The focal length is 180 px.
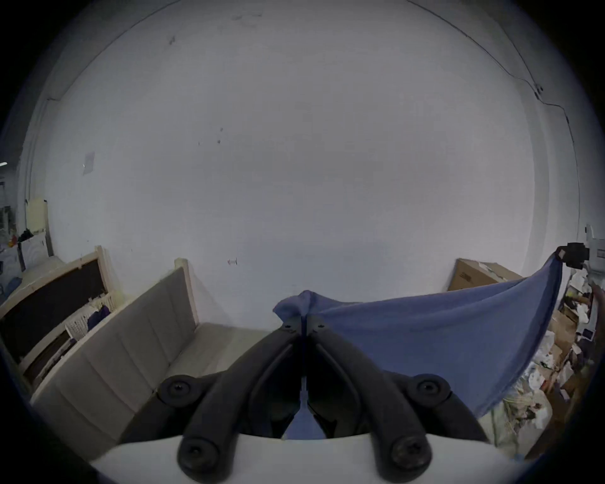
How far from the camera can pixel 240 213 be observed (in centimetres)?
73.8

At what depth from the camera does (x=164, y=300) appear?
576 millimetres

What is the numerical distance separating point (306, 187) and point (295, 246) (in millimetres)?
253

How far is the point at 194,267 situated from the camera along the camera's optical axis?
0.801 meters

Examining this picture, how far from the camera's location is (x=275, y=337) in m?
0.084

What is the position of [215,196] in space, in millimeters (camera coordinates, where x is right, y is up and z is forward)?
(-384, 206, 715)

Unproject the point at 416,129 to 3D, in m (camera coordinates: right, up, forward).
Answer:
(0.541, 0.541, 0.632)

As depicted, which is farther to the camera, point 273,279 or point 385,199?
point 273,279

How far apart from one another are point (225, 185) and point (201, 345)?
30.56 inches

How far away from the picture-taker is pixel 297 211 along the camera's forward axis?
2.427 ft

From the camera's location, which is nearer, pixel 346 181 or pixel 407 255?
pixel 346 181

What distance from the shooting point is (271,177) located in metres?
0.701

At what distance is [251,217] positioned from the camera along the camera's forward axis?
74.3cm

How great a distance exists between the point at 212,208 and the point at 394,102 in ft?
3.231

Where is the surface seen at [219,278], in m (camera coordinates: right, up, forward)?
(-0.413, -0.178, 0.818)

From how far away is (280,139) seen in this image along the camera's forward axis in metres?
0.657

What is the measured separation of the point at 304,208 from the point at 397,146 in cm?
51.4

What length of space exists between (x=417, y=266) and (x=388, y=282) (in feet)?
0.602

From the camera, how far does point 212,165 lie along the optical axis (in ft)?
2.225

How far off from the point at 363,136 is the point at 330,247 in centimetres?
50.9
